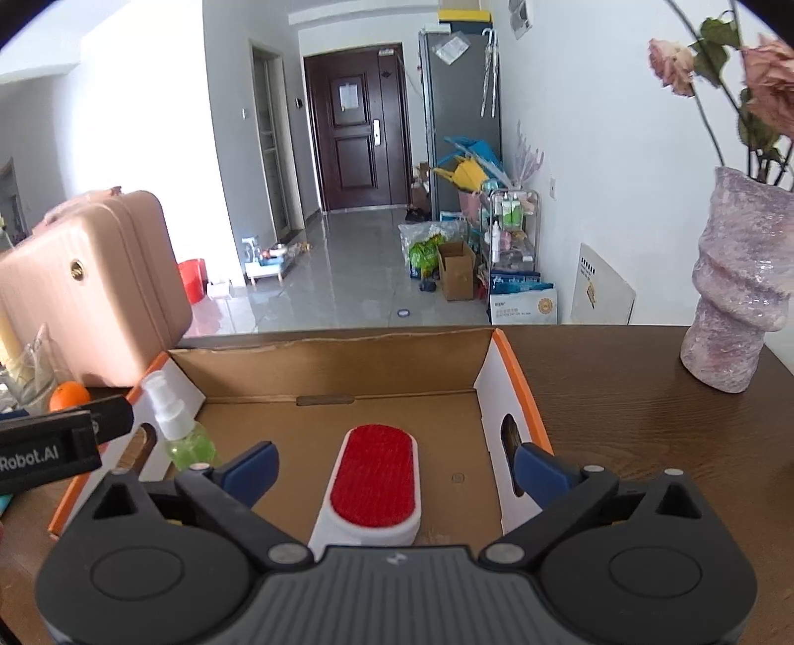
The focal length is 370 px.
Prompt: Check whether the width of the box located at 456,258 is under 0.1 m. (Y/N)
Response: N

Prompt: Where along the depth axis is the box located at 456,258, counting from the camera? (in metres)
Response: I'd estimate 2.01 m.

